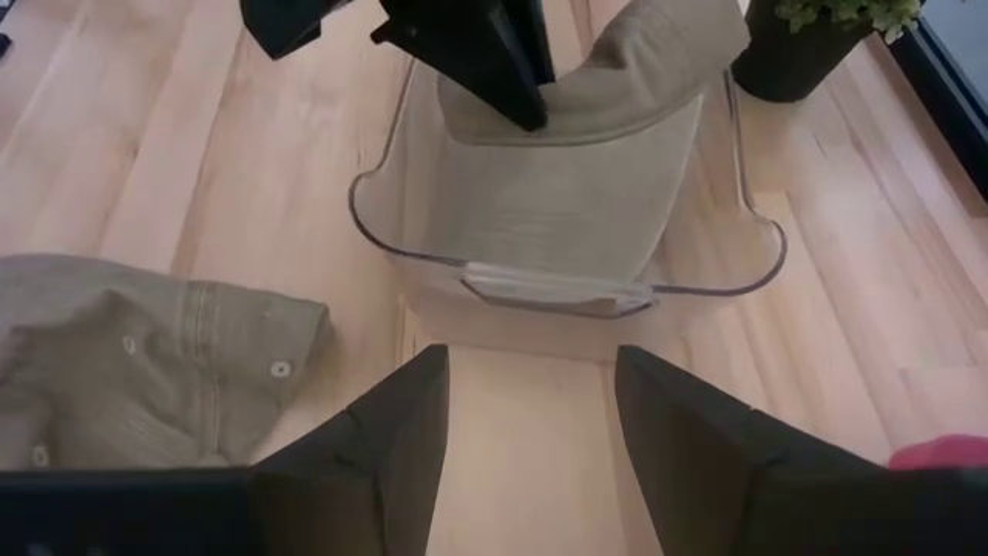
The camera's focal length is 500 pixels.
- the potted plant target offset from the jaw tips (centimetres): 15.7 right, 9.4 up, 21.7 forward
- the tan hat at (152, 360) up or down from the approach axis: down
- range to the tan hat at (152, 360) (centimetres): 23.5
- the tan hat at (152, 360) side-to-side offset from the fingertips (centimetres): 17.2 left
